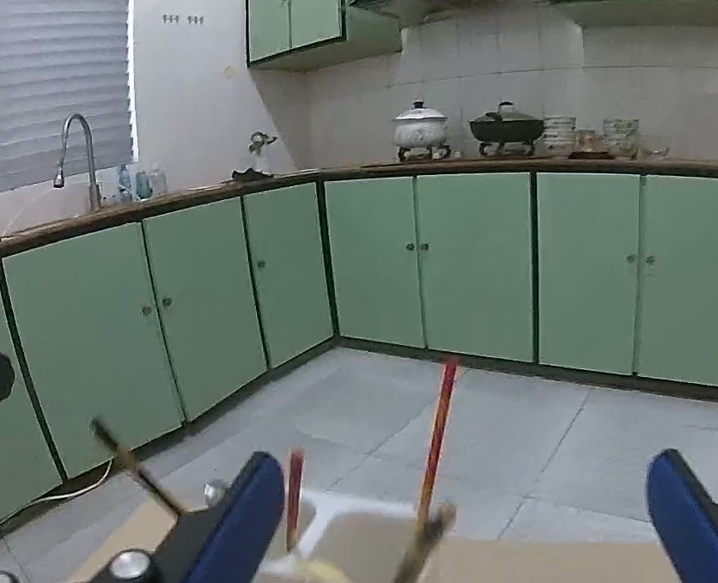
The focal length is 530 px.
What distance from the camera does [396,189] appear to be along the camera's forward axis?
1993mm

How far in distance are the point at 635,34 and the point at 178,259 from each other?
1.909m

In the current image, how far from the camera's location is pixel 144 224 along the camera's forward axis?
1.560m

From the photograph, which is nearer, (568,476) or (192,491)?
(568,476)

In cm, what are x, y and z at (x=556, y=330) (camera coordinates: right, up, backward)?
(68.3, -13.2, -173.6)

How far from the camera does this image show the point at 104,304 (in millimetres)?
1471

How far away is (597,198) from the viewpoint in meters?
1.528

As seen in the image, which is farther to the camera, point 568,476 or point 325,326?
point 325,326

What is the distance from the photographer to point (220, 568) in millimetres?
91

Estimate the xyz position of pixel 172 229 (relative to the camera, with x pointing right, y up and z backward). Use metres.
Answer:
(-0.618, 0.203, -1.649)

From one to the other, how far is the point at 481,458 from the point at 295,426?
644mm

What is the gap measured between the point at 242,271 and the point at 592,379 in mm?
1319

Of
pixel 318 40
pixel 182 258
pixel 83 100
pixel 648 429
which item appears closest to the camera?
pixel 648 429

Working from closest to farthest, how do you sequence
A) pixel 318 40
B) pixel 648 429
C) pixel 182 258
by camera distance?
pixel 648 429 → pixel 182 258 → pixel 318 40

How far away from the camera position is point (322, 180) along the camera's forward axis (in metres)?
2.203

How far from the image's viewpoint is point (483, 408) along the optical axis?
1.681 meters

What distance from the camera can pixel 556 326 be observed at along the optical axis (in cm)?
173.8

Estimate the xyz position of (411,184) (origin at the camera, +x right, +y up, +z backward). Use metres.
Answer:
(0.190, 0.402, -1.943)

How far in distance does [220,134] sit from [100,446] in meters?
1.528

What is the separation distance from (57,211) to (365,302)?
133.9cm

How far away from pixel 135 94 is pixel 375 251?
4.145ft

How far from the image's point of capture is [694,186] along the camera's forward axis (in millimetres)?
1318
